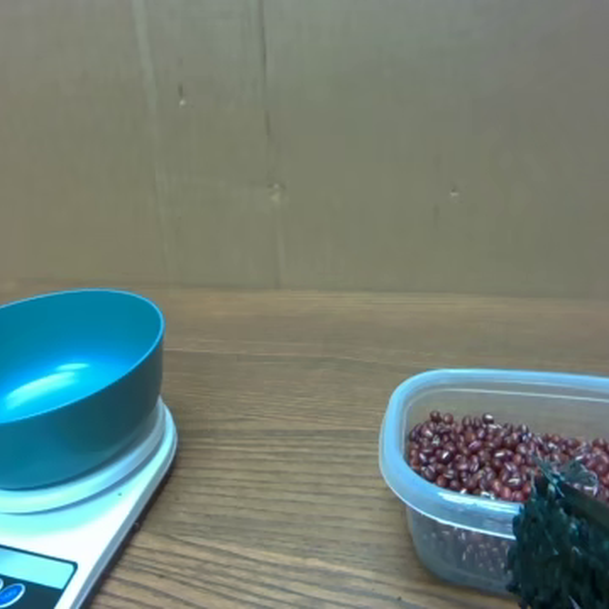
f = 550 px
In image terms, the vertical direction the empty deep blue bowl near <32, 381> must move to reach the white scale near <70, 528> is down.
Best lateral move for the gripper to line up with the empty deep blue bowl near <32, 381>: left.
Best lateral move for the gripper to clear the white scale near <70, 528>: right.
